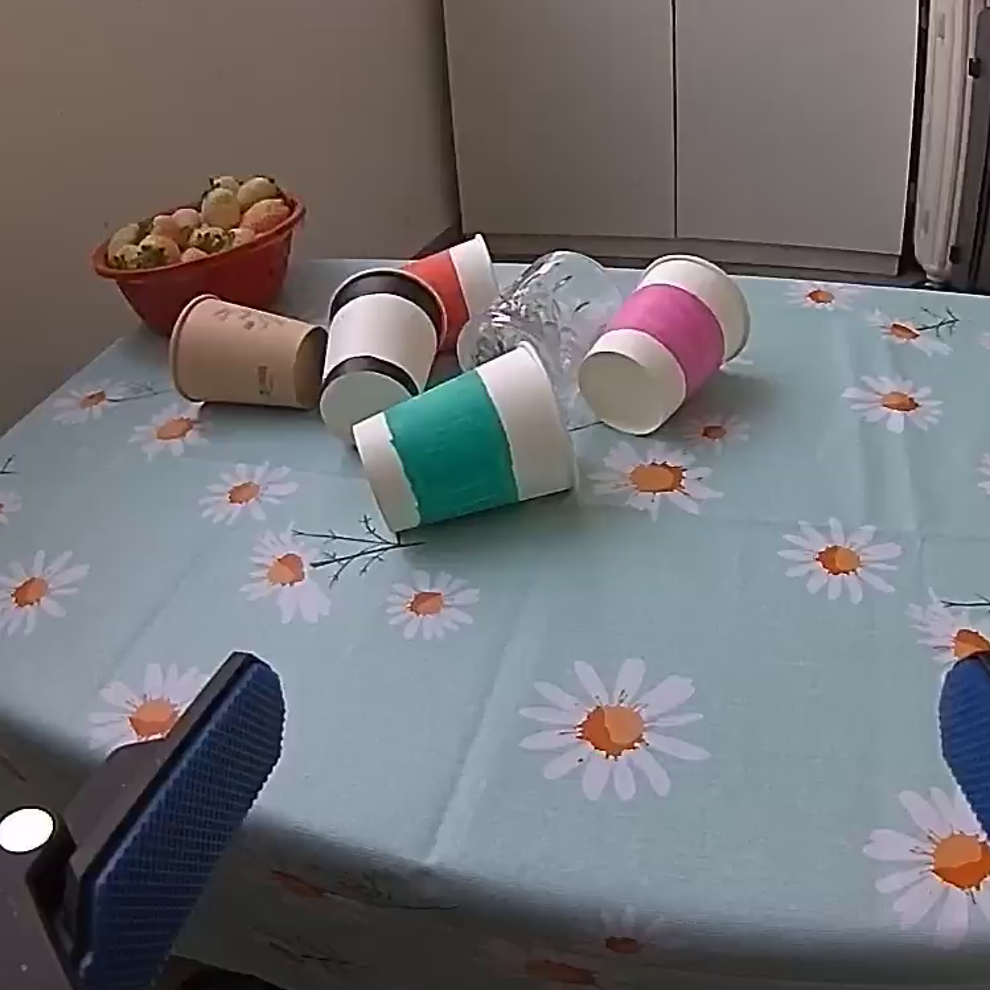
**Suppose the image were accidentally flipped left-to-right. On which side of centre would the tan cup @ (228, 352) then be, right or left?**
right

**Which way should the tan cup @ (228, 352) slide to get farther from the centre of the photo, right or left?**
left

